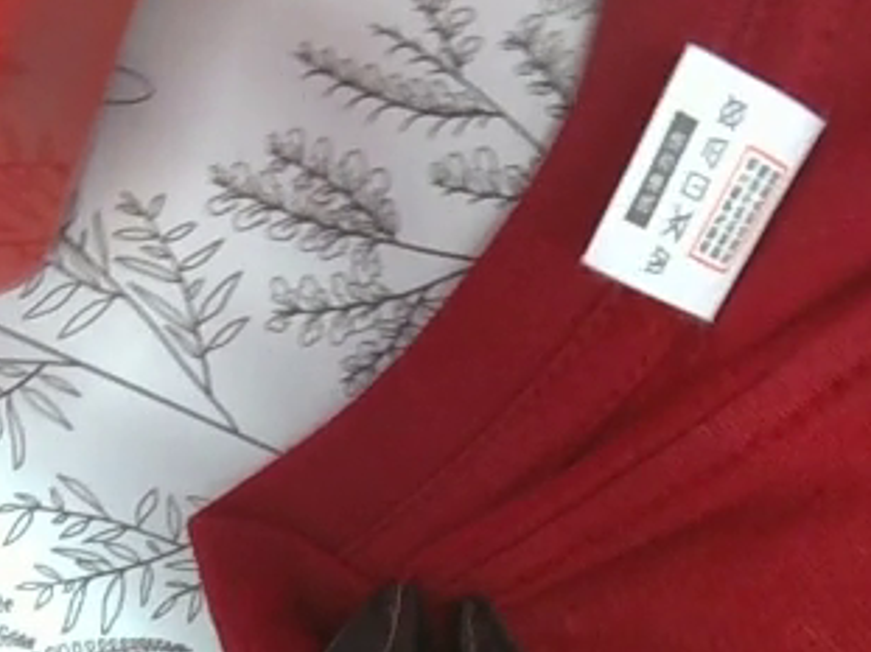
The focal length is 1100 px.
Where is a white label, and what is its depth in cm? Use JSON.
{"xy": [726, 141], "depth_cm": 12.3}
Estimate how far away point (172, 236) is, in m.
0.14
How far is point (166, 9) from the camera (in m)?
0.14
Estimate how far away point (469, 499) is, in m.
0.14
